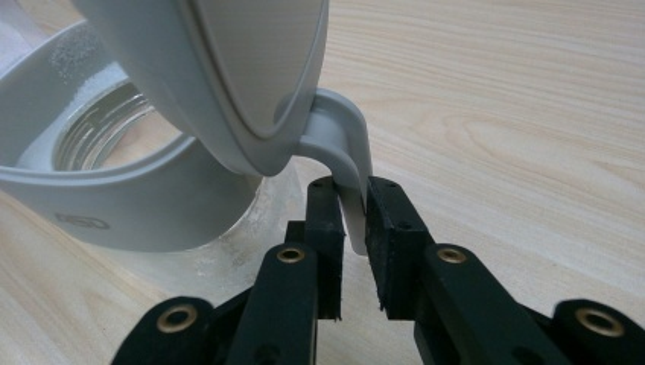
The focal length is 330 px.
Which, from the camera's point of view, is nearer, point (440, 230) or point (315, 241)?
point (315, 241)

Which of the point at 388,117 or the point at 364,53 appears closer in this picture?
the point at 388,117

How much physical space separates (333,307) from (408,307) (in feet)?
0.057

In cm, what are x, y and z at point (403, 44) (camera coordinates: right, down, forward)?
(6.5, -11.0, 26.3)

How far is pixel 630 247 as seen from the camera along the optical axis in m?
0.153

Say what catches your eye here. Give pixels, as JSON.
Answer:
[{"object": "lid", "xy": [228, 69]}]

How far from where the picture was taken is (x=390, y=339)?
14.1 centimetres

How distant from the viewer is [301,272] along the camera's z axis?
64 millimetres

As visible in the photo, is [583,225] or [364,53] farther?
[364,53]

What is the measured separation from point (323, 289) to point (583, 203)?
0.532 feet

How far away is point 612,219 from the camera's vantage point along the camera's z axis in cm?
16.1

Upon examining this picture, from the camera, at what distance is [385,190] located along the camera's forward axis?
95 millimetres

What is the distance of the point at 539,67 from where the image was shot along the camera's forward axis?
23.0 cm

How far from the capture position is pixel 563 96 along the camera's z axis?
211 mm

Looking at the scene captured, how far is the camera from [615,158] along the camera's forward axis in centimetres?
18.1

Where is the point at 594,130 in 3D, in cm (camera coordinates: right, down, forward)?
(16.0, -3.1, 19.3)

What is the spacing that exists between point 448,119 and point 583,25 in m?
0.149

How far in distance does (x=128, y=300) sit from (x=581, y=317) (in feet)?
0.597
